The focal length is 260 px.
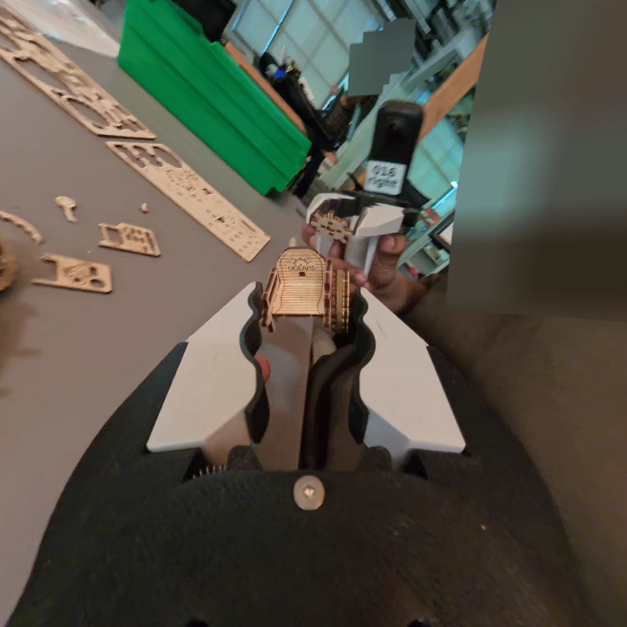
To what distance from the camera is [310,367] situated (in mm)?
277

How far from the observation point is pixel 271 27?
4812 millimetres

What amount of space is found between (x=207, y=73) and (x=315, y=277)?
0.421 meters

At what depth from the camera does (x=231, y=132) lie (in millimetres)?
411

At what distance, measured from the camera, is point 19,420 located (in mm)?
102

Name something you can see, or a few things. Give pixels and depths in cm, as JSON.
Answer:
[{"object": "grey table", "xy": [85, 339], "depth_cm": 13.5}, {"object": "small wooden seat assembly", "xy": [303, 294], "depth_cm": 13.5}]

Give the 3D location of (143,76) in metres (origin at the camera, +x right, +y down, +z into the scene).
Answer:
(-0.246, -0.344, 0.382)

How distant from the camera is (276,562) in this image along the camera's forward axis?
42mm

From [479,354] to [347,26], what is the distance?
22.734ft

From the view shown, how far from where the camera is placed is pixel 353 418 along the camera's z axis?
0.206m

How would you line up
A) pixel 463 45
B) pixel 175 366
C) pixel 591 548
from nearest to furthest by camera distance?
pixel 175 366, pixel 591 548, pixel 463 45

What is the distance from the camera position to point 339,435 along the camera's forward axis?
218 mm

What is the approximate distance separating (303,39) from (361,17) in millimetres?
1074

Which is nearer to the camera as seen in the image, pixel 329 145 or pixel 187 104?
pixel 187 104

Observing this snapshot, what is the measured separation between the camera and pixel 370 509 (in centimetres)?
4.8

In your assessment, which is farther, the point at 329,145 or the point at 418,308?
the point at 329,145

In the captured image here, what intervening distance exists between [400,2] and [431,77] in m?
1.077

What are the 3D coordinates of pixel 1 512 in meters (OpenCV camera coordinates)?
(-0.103, 0.066, 0.087)
